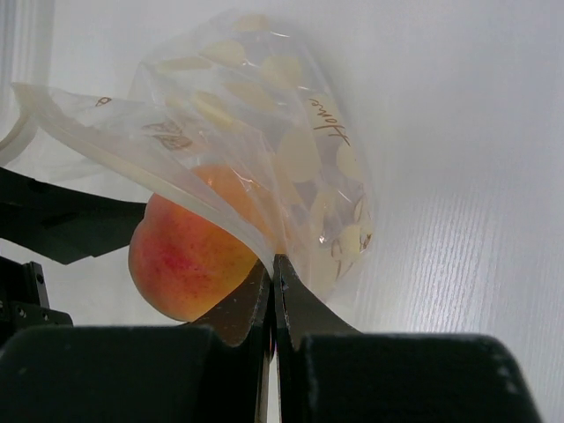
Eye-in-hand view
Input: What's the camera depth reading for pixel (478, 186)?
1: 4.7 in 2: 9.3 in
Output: 2: 9.3 in
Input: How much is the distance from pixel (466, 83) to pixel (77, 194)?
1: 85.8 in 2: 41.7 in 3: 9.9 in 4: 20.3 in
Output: 3: 9.9 in
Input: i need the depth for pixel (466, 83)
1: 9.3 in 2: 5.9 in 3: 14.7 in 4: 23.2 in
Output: 1: 9.3 in
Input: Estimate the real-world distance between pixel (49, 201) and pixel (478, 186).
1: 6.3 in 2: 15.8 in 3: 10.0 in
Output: 3: 10.0 in
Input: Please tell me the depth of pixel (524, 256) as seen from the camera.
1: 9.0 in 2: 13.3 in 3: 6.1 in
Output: 1: 9.0 in
